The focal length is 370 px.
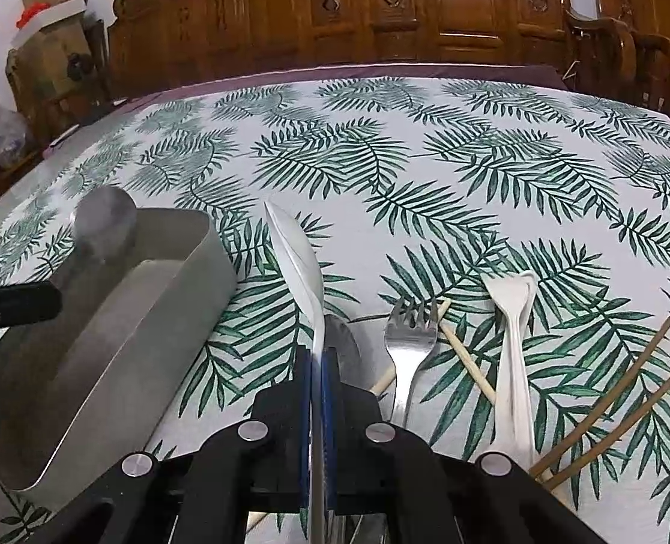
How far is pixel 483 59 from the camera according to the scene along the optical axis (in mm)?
977

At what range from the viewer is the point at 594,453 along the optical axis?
0.431 ft

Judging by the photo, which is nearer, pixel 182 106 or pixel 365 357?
pixel 365 357

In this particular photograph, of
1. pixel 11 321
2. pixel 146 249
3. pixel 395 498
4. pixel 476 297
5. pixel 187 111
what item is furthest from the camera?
pixel 187 111

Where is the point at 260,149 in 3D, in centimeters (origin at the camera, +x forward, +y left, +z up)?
(42.5, 9.0, 14.9)

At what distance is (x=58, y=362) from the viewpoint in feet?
0.72

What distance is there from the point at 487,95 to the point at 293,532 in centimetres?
55.7

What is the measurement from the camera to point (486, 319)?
8.03 inches

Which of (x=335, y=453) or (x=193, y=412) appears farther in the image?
(x=193, y=412)

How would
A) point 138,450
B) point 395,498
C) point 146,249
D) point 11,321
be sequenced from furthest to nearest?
point 146,249 → point 138,450 → point 11,321 → point 395,498

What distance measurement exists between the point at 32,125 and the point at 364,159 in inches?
76.30

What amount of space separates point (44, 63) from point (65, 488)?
6.871ft

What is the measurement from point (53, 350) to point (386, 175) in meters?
0.32

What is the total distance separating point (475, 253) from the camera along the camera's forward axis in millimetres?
243

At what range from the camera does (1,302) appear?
12.0 cm

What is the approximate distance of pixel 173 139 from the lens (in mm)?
523

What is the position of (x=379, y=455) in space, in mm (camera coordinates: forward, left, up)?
(76, -10, -41)

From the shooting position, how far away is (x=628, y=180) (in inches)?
11.03

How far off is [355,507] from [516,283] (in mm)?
155

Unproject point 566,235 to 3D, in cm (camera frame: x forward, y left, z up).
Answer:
(24.1, -17.7, 2.7)

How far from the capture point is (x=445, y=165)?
1.093 feet

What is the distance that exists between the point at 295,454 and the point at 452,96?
0.52 m

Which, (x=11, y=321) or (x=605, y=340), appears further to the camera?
(x=605, y=340)
